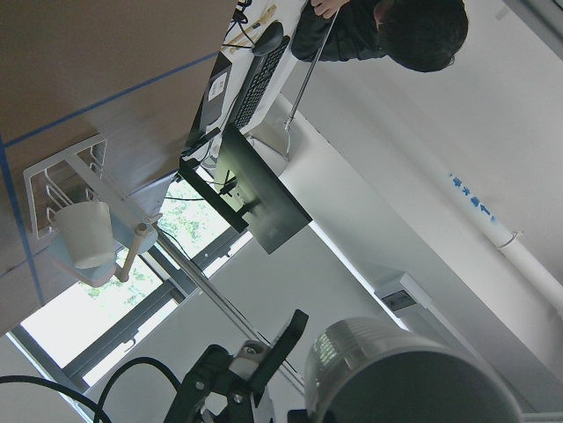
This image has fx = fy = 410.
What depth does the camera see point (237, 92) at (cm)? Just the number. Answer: 129.5
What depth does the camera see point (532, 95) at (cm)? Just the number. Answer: 221.3
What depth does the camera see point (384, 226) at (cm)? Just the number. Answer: 247.1
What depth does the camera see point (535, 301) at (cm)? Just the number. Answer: 244.4
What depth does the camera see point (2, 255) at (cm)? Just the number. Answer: 72.6
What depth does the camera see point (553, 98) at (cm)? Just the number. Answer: 215.8
